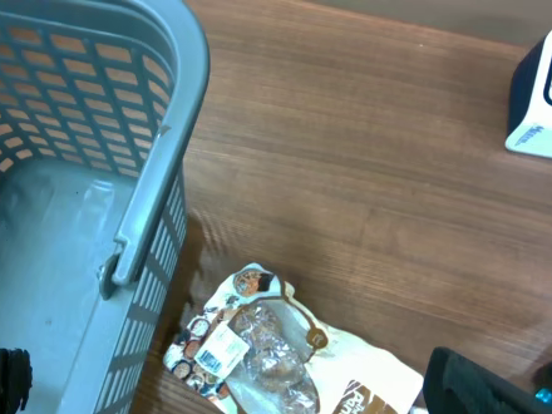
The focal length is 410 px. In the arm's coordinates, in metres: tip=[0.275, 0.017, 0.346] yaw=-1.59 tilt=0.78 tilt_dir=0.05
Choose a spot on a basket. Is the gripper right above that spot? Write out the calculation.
Basket: at (159, 188)
Spot straight below the gripper: (240, 366)
Offset right in the picture: about -0.035 m
Offset up in the picture: about 0.082 m
Picture right, in the arm's axes = (cos(yaw), sin(yaw)) = (cos(-1.59), sin(-1.59)) = (-0.019, -1.000)
Picture up, in the arm's axes = (-sin(yaw), cos(yaw)) = (1.000, -0.019)
Move = offset right * picture right + offset up * picture up = -0.035 * (-0.019, -1.000) + 0.082 * (1.000, -0.019) = (0.083, 0.033) m
Target = tip + move = (0.275, 0.017) + (0.083, 0.033) = (0.358, 0.050) m
Distance to move = sqrt(0.083^2 + 0.033^2) = 0.089 m
Lined up (within 0.02 m)? 0.089 >= 0.02, so no
